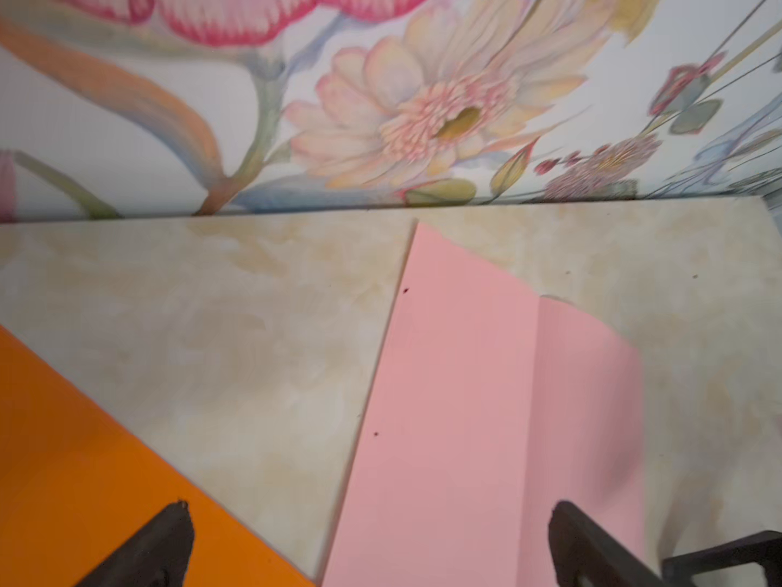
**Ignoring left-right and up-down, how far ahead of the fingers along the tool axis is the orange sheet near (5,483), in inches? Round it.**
1

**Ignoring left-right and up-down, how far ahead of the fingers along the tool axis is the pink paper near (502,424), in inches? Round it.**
4

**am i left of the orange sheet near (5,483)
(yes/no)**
No

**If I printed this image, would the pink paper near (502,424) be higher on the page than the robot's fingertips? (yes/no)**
Yes

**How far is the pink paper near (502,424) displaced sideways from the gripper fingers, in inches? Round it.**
right by 3

